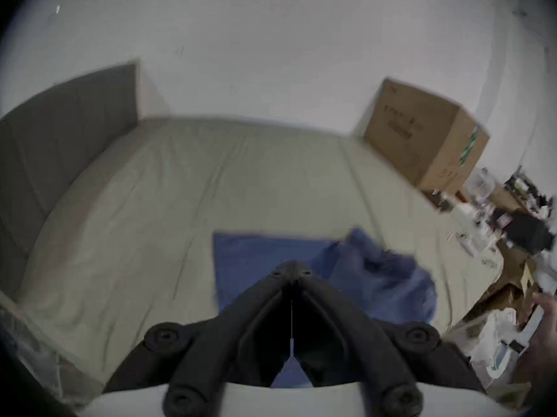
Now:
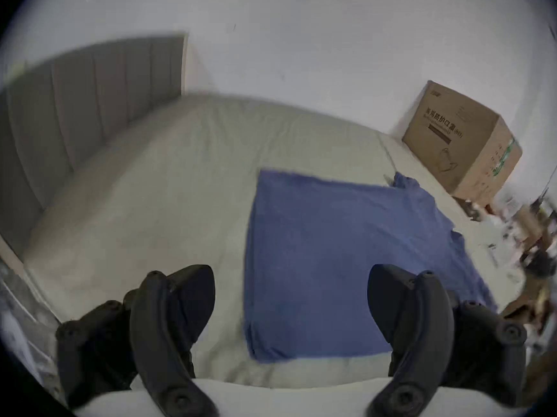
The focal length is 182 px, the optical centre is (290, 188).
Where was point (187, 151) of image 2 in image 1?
[144, 188]
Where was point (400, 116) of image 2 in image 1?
[359, 116]
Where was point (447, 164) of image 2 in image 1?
[411, 159]
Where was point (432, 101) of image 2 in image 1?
[390, 98]
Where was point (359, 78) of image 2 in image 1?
[312, 84]
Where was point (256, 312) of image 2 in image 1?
hidden
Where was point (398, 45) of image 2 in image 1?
[350, 46]
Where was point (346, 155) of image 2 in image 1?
[301, 169]
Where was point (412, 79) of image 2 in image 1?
[367, 78]
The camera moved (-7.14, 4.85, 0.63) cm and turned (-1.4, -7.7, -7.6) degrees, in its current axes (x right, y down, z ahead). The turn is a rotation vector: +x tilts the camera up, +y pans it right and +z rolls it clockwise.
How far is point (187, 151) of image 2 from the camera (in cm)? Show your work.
Same point in image 1: (144, 188)
Lens distortion: too large to triangulate
Estimated depth ≈ 51.8 cm
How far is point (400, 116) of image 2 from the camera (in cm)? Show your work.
Same point in image 1: (359, 116)
Lens distortion: too large to triangulate
Estimated depth ≈ 105.2 cm
